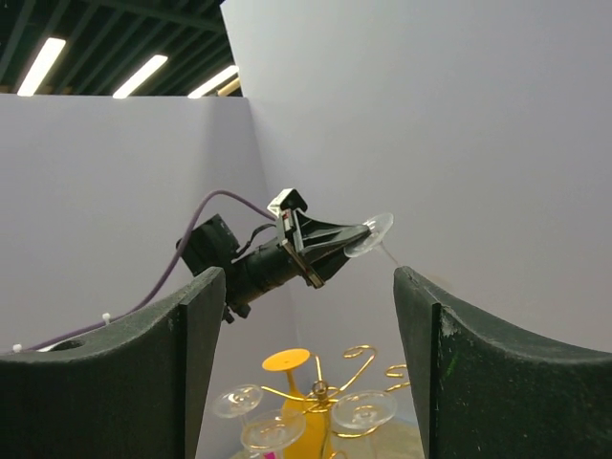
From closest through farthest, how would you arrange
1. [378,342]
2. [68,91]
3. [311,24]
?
[311,24]
[378,342]
[68,91]

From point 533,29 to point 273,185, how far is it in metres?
0.705

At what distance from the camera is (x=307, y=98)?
3.059 feet

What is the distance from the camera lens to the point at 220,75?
10.057ft

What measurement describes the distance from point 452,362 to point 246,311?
434 millimetres

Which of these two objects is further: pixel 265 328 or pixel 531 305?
pixel 265 328

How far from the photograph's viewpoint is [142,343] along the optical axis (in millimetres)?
78

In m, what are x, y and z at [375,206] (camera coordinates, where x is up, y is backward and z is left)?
(0.066, -0.869, -0.145)

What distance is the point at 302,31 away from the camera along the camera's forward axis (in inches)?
35.24

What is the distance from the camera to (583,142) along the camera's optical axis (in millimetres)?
577

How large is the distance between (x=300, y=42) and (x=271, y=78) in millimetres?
135

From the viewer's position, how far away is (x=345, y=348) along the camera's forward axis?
1033mm

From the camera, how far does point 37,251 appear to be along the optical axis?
0.737 metres

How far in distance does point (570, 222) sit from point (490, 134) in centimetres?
20.0

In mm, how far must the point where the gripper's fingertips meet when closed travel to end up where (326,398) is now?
375

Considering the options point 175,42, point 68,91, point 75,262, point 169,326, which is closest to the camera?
point 169,326

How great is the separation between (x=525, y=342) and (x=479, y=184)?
2.267 ft

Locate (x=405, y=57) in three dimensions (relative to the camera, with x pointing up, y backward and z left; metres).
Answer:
(0.350, -0.739, -0.185)

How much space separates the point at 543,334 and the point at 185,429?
74.8 cm

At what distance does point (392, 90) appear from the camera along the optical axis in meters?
0.774

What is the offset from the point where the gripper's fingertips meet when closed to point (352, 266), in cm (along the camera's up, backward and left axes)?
(-6.4, -80.1, -10.2)

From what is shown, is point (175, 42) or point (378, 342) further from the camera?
point (175, 42)

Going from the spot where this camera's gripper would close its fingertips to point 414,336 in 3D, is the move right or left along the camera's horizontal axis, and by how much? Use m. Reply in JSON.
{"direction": "right", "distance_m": 0.034}

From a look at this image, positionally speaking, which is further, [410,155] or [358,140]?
[358,140]

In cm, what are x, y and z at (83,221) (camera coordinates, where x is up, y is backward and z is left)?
(2.8, -79.4, 48.8)

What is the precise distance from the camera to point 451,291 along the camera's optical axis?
30.97 inches

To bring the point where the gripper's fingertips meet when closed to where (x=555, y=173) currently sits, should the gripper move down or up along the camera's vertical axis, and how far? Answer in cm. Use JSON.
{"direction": "up", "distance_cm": 11.6}
